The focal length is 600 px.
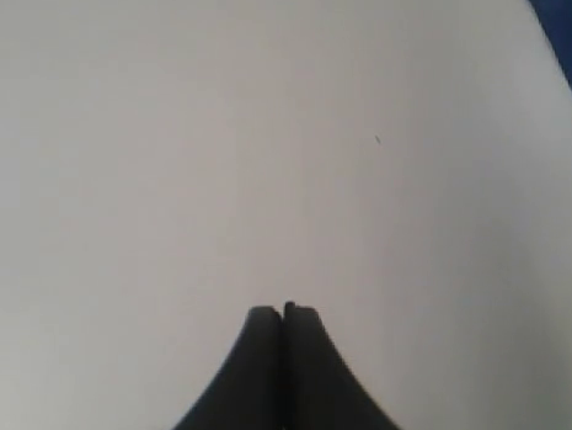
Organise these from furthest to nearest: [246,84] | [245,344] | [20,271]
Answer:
[246,84] > [20,271] > [245,344]

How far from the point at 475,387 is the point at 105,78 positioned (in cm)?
31.1

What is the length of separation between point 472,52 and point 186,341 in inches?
11.76

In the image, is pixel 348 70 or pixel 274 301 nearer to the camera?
pixel 274 301

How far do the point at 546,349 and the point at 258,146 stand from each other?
0.219 meters

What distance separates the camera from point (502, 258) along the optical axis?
0.395 meters

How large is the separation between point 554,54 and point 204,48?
265mm

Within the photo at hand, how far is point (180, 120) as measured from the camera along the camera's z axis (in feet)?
1.346

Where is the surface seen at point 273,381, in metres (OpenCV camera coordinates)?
(-0.002, 0.024, 0.089)

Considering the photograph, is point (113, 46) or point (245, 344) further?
point (113, 46)

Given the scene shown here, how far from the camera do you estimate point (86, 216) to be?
376 millimetres

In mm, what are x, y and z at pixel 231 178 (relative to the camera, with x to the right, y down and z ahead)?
(-36, -24, 397)

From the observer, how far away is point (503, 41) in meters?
0.466

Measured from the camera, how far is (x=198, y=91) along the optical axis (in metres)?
0.421

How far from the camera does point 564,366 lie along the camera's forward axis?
1.216 ft

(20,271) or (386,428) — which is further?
(20,271)

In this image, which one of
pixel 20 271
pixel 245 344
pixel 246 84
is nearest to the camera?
pixel 245 344

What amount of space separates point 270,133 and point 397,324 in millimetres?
151

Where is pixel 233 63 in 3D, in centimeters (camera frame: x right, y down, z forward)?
(-3.8, -11.0, 43.3)

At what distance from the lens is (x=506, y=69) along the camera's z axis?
0.455 meters

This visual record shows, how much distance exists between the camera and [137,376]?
0.343 metres

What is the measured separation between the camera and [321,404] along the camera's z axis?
82 millimetres

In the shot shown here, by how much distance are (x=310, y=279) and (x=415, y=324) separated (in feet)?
0.224
